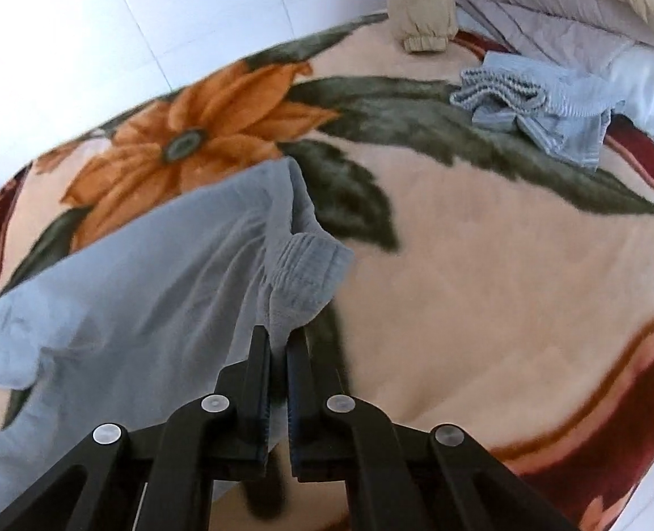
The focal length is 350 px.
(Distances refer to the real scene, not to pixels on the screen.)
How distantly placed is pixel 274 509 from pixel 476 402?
14.8 cm

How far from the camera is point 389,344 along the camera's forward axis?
0.229 metres

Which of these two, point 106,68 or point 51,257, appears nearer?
point 51,257

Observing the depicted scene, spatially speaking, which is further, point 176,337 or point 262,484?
point 176,337

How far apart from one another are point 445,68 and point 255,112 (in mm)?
307

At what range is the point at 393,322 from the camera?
23.6 centimetres

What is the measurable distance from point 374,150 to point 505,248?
0.173 metres

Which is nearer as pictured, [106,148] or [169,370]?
[169,370]

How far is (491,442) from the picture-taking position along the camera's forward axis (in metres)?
0.189

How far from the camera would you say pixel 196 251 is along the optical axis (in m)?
0.300

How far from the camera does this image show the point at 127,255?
329 millimetres

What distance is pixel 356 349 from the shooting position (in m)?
0.230

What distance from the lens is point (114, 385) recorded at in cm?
23.3

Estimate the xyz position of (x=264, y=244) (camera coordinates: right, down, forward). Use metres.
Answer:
(-0.051, -0.017, 0.281)

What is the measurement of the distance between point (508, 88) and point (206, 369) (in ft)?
1.238

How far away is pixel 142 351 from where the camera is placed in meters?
0.250

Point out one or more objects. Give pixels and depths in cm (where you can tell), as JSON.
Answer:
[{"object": "blanket", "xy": [509, 273], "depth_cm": 24.0}, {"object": "elastic waistband", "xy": [304, 268]}, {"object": "pants", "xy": [123, 273], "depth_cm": 31.3}]

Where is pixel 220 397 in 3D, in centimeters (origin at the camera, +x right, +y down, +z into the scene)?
(-2.5, 3.2, 7.6)
